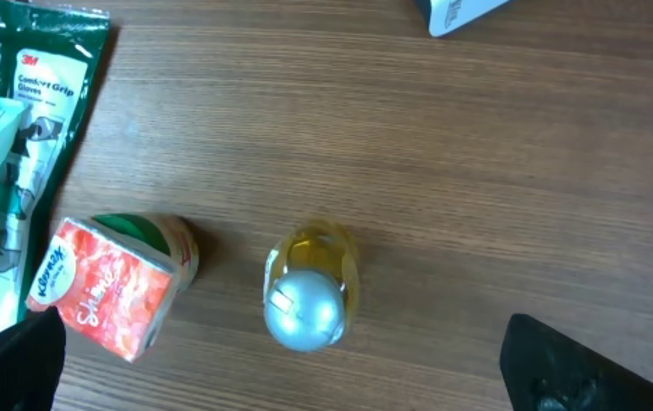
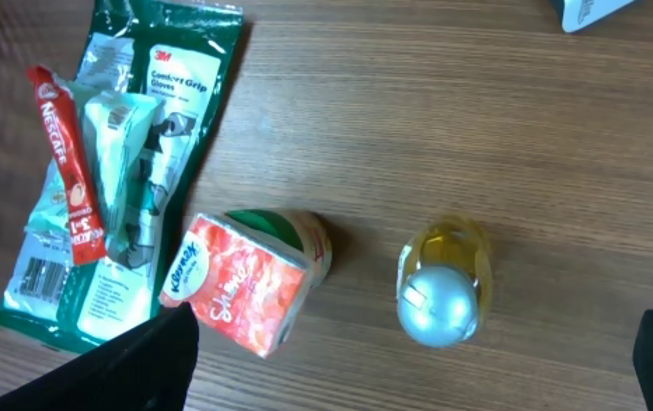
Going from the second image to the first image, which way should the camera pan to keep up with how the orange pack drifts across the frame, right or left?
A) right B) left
B
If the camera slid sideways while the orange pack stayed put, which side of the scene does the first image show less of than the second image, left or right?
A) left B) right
A
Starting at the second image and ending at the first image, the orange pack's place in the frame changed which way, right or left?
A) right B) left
B
